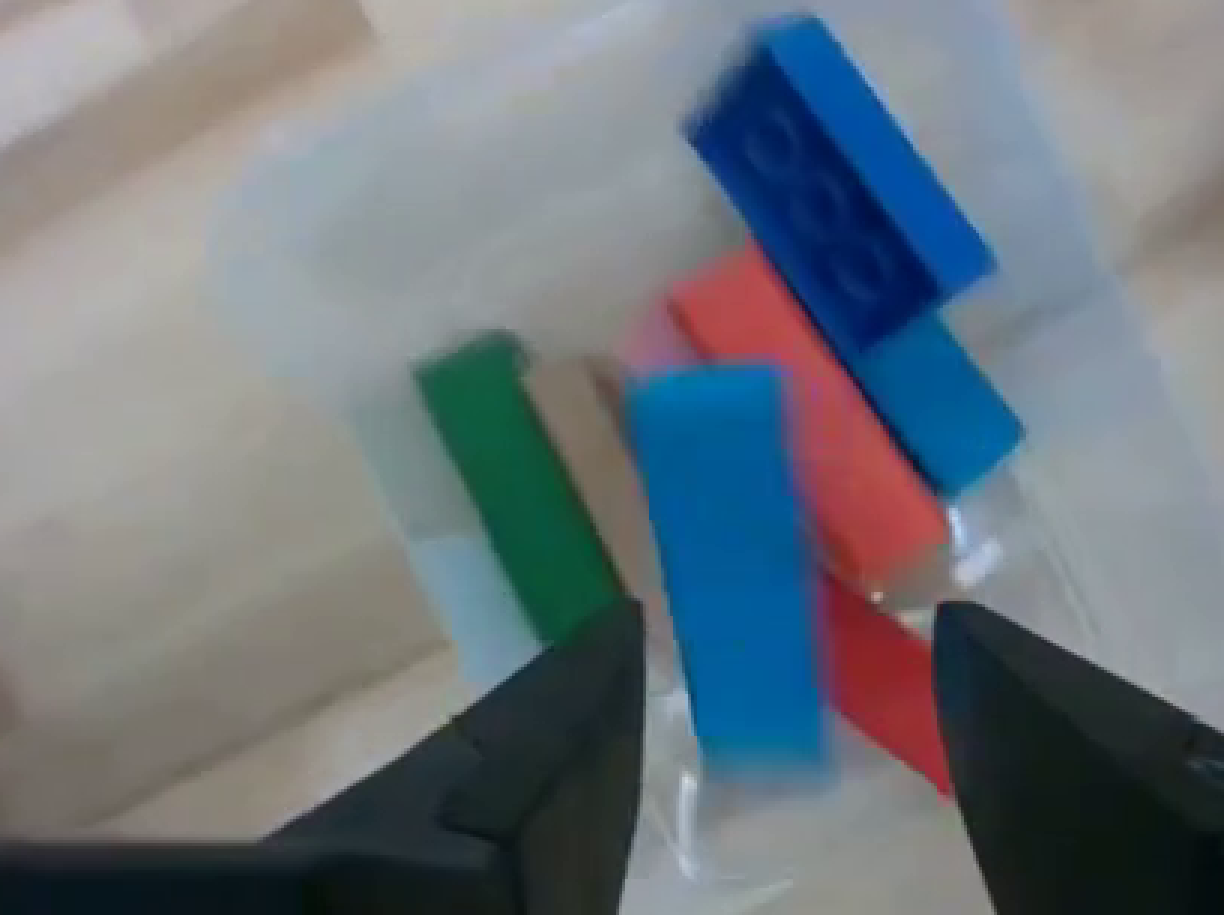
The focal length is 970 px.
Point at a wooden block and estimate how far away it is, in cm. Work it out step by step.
Pixel: (872, 506)
Endpoints: (700, 274), (909, 570)
Size in the image = sqrt((909 - 700)**2 + (570 - 274)**2) = 362 px
Real size ~ 7.9 cm
Distance from the camera = focal length * real size / size in the image = 970 * 7.9 / 362 = 21.2 cm
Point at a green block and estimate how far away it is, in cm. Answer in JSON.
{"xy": [540, 533], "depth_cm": 22.5}
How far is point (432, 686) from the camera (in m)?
0.253
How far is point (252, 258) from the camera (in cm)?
24.9
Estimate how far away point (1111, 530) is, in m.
0.244
